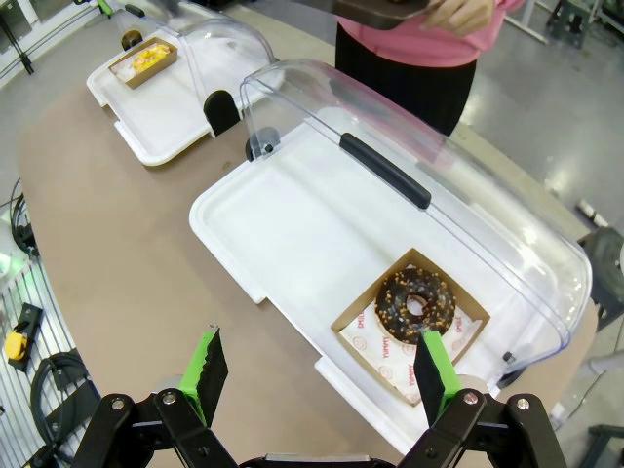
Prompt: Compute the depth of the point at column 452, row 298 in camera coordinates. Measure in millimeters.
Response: 388 mm or so.

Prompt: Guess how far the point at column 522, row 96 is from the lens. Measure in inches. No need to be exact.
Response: The depth is 73 in.

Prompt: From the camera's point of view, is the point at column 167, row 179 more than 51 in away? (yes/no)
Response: no

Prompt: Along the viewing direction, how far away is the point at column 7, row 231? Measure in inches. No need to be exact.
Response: Its depth is about 25 in.

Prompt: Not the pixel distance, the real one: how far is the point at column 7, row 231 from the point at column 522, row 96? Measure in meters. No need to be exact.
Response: 2.58 m or so.

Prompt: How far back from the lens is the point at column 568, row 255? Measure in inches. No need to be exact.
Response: Roughly 10 in from the viewpoint.

